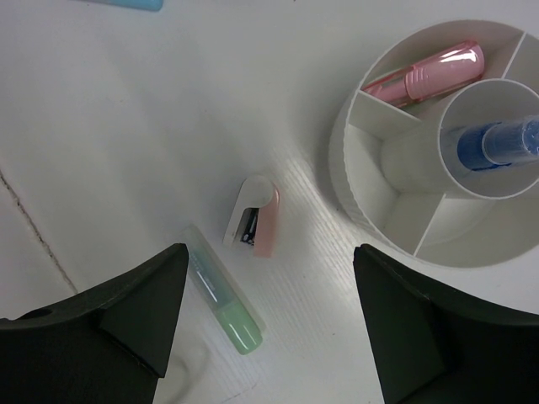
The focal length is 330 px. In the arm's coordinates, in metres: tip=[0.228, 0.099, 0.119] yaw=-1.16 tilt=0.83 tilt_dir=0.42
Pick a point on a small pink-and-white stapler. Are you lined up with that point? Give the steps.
Small pink-and-white stapler: at (257, 217)
Spot straight below the gripper: (273, 229)
Gap right in the image ~ -0.012 m
Gap up in the image ~ 0.010 m
Image right, in the arm's axes = (cos(yaw), sin(yaw)) = (cos(-1.16), sin(-1.16)) = (0.399, -0.917)
Image up, in the arm's axes = (-sin(yaw), cos(yaw)) = (0.917, 0.399)
Move = gap right * image right + gap up * image up = -0.012 * (0.399, -0.917) + 0.010 * (0.917, 0.399) = (0.004, 0.015) m
New position = tip + move = (0.228, 0.099) + (0.004, 0.015) = (0.232, 0.114) m
Distance to move = sqrt(0.004**2 + 0.015**2) = 0.016 m
Lined up (within 0.02 m)? 0.016 < 0.02, so yes
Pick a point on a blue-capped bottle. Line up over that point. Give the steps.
Blue-capped bottle: at (497, 141)
Spot straight below the gripper: (273, 229)
Gap right in the image ~ 0.100 m
Gap up in the image ~ 0.048 m
Image right, in the arm's axes = (cos(yaw), sin(yaw)) = (cos(-1.16), sin(-1.16)) = (0.399, -0.917)
Image up, in the arm's axes = (-sin(yaw), cos(yaw)) = (0.917, 0.399)
Move = gap right * image right + gap up * image up = 0.100 * (0.399, -0.917) + 0.048 * (0.917, 0.399) = (0.084, -0.073) m
New position = tip + move = (0.228, 0.099) + (0.084, -0.073) = (0.312, 0.026) m
Distance to move = sqrt(0.084**2 + (-0.073)**2) = 0.111 m
Lined up already (within 0.02 m)? 0.111 >= 0.02, so no
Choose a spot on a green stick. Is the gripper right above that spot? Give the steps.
Green stick: at (226, 301)
Spot straight below the gripper: (273, 229)
Gap right in the image ~ -0.041 m
Gap up in the image ~ -0.064 m
Image right, in the arm's axes = (cos(yaw), sin(yaw)) = (cos(-1.16), sin(-1.16)) = (0.399, -0.917)
Image up, in the arm's axes = (-sin(yaw), cos(yaw)) = (0.917, 0.399)
Move = gap right * image right + gap up * image up = -0.041 * (0.399, -0.917) + (-0.064) * (0.917, 0.399) = (-0.075, 0.012) m
New position = tip + move = (0.228, 0.099) + (-0.075, 0.012) = (0.153, 0.111) m
Distance to move = sqrt((-0.075)**2 + 0.012**2) = 0.076 m
Lined up (within 0.02 m)? 0.076 >= 0.02, so no
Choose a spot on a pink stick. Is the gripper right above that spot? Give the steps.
Pink stick: at (429, 71)
Spot straight below the gripper: (273, 229)
Gap right in the image ~ 0.106 m
Gap up in the image ~ 0.108 m
Image right, in the arm's axes = (cos(yaw), sin(yaw)) = (cos(-1.16), sin(-1.16)) = (0.399, -0.917)
Image up, in the arm's axes = (-sin(yaw), cos(yaw)) = (0.917, 0.399)
Move = gap right * image right + gap up * image up = 0.106 * (0.399, -0.917) + 0.108 * (0.917, 0.399) = (0.141, -0.054) m
New position = tip + move = (0.228, 0.099) + (0.141, -0.054) = (0.369, 0.045) m
Distance to move = sqrt(0.141**2 + (-0.054)**2) = 0.151 m
Lined up (within 0.02 m)? 0.151 >= 0.02, so no
